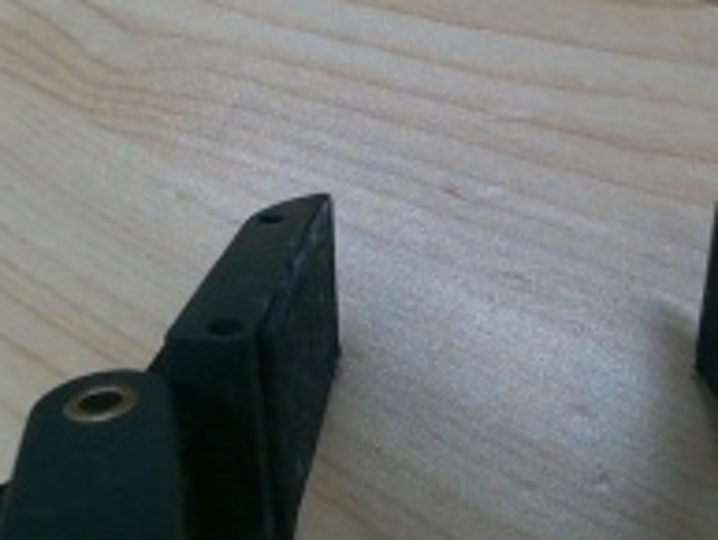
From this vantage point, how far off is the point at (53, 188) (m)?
It's roughly 0.126 metres from the lens.
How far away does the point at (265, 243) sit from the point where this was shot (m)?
It's about 0.083 metres away.
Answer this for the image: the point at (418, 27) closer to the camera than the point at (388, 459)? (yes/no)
No.
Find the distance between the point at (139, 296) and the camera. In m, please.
0.116 metres or so.
